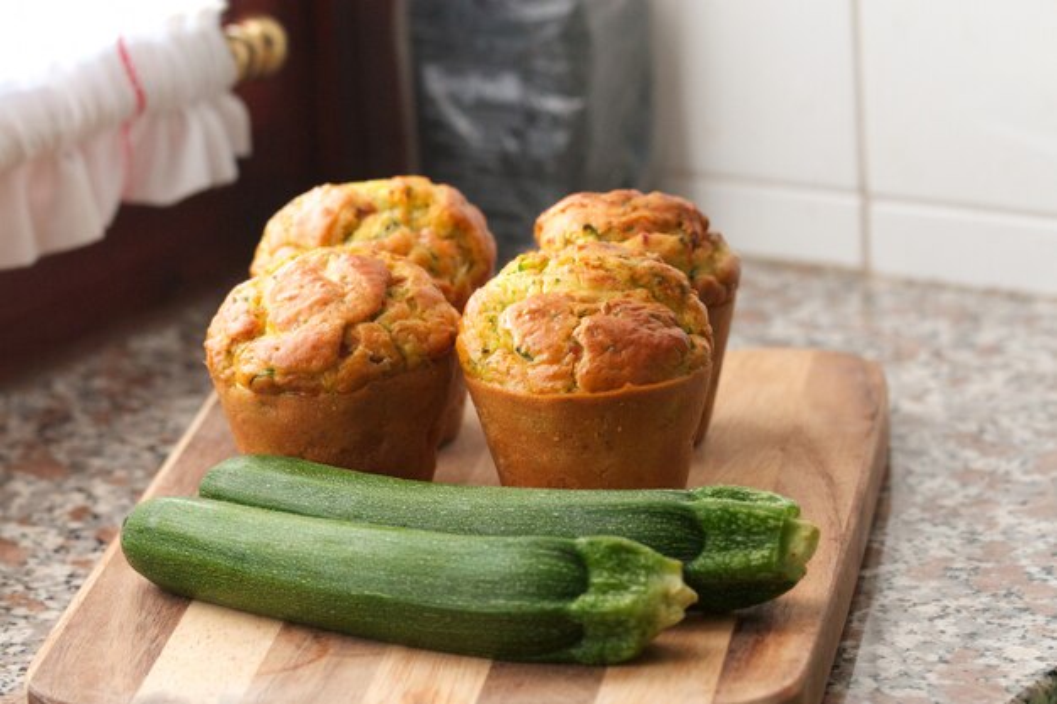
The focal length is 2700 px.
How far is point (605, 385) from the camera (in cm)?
77.2
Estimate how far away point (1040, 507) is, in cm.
85.5
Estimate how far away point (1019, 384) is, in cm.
96.2
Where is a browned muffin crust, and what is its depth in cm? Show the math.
Pixel: (583, 324)
Endpoints: (461, 328), (704, 318)
Apparent size = √((704 − 461)² + (328 − 318)²) = 243 px
Actual size ≈ 7.1 cm
Distance from the camera = focal length × actual size / apparent size = 2700 × 7.1 / 243 = 78.9 cm
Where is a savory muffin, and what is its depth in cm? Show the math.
Pixel: (395, 233)
Endpoints: (294, 200), (490, 274)
Apparent size = √((490 − 294)² + (274 − 200)²) = 210 px
Actual size ≈ 6.6 cm
Distance from the camera = focal length × actual size / apparent size = 2700 × 6.6 / 210 = 84.9 cm
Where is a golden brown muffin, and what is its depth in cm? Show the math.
Pixel: (586, 368)
Endpoints: (498, 274), (684, 483)
Apparent size = √((684 − 498)² + (483 − 274)²) = 280 px
Actual size ≈ 8.1 cm
Distance from the camera = focal length × actual size / apparent size = 2700 × 8.1 / 280 = 78.1 cm
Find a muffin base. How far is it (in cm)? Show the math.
Pixel: (593, 434)
Endpoints: (485, 436), (693, 433)
Apparent size = √((693 − 485)² + (436 − 433)²) = 208 px
Actual size ≈ 6.1 cm
Distance from the camera = focal length × actual size / apparent size = 2700 × 6.1 / 208 = 79.2 cm
